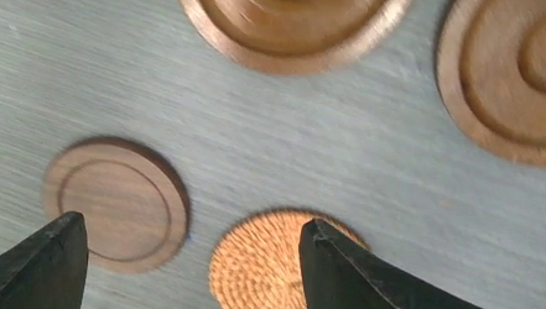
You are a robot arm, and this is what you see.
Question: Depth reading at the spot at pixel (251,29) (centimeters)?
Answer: roughly 25.1 cm

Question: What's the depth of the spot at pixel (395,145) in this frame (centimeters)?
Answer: roughly 28.1 cm

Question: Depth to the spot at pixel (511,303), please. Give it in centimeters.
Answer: roughly 31.7 cm

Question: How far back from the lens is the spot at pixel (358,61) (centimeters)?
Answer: roughly 26.3 cm

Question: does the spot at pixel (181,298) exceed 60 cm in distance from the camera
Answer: no

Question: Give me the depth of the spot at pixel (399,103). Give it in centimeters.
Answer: roughly 27.1 cm

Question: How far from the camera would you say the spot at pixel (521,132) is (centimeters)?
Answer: roughly 26.2 cm

